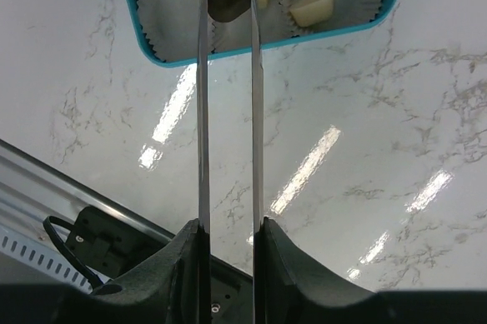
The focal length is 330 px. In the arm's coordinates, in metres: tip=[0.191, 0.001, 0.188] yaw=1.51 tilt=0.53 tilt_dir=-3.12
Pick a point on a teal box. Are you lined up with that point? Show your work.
Teal box: pixel (278, 43)
Where the gripper would land: (241, 141)
Error right in the image ≈ 0.028 m
Error up in the image ≈ 0.084 m
Image right, in the arm's axes = (cos(yaw), sin(yaw)) = (cos(1.51), sin(1.51)) = (0.061, 0.998)
Image up, in the arm's axes = (-sin(yaw), cos(yaw)) = (-0.998, 0.061)
Move = error right × image right + error up × image up = 0.028 × (0.061, 0.998) + 0.084 × (-0.998, 0.061) = (-0.082, 0.033) m
Target = tip + move = (0.191, 0.001) + (-0.082, 0.033) = (0.109, 0.034) m
Distance to move = √((-0.082)² + 0.033²) = 0.088 m
Lined up (within 0.02 m)? 0.088 ≥ 0.02, so no
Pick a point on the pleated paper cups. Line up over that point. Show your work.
Pleated paper cups: pixel (355, 11)
Where the gripper would land: (241, 141)
Error right in the image ≈ 0.093 m
Error up in the image ≈ 0.112 m
Image right, in the arm's axes = (cos(yaw), sin(yaw)) = (cos(1.51), sin(1.51)) = (0.061, 0.998)
Image up, in the arm's axes = (-sin(yaw), cos(yaw)) = (-0.998, 0.061)
Move = error right × image right + error up × image up = 0.093 × (0.061, 0.998) + 0.112 × (-0.998, 0.061) = (-0.106, 0.100) m
Target = tip + move = (0.191, 0.001) + (-0.106, 0.100) = (0.085, 0.101) m
Distance to move = √((-0.106)² + 0.100²) = 0.146 m
Lined up before moving (within 0.02 m)? 0.146 ≥ 0.02, so no
